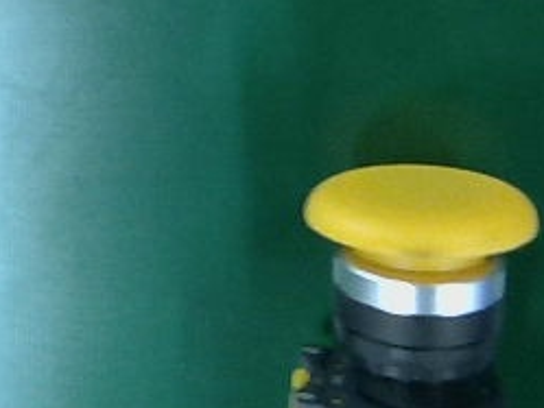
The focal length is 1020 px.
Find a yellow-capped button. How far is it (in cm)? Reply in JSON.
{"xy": [409, 219], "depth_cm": 17.7}
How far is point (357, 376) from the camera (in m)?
0.184
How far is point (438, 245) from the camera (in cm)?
17.5
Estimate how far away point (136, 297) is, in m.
0.215
